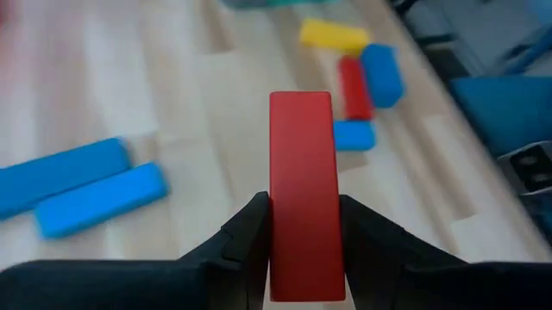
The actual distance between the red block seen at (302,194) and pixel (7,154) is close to 22 cm.
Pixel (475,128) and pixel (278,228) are 32 cm apart.
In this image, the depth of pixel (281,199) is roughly 10 cm.
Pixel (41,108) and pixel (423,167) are 34 cm apart.
